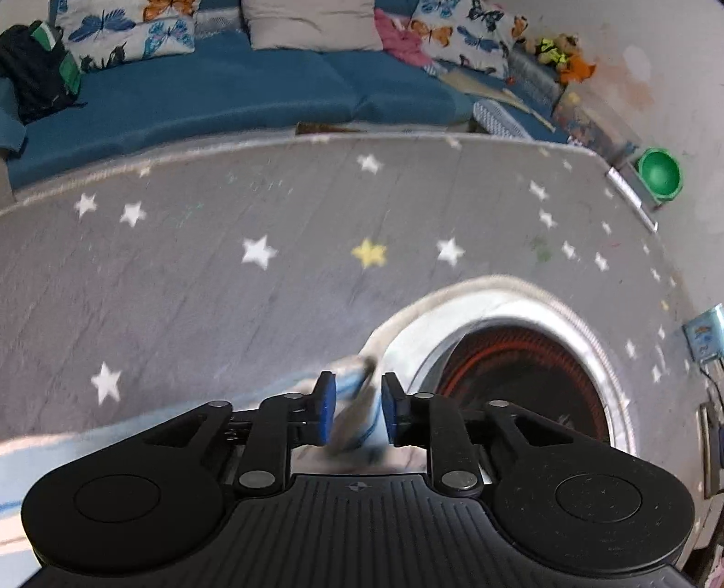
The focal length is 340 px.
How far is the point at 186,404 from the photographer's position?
17.4 cm

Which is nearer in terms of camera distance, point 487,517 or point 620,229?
point 487,517

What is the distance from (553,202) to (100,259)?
48.7 centimetres

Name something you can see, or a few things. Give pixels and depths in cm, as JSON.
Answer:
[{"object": "blue sofa", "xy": [221, 96], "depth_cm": 81.1}, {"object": "round black-and-orange appliance", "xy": [520, 369], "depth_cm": 25.3}]

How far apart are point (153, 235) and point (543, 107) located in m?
1.872

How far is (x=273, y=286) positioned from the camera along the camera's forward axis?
8.90 inches

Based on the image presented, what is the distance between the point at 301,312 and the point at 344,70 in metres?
1.168

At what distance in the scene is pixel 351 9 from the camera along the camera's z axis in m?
1.105

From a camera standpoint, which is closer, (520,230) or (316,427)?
(316,427)

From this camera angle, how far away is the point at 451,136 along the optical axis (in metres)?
0.387

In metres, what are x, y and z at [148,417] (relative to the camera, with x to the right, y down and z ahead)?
(-0.123, 0.071, 0.163)

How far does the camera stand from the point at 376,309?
0.788ft

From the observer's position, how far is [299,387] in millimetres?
193

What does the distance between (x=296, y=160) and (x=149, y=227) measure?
140mm

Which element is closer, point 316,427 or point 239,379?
point 316,427

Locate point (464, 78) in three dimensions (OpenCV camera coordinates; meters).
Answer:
(0.473, -0.989, 1.319)

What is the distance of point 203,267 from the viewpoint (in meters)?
0.217

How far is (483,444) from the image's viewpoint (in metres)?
0.083
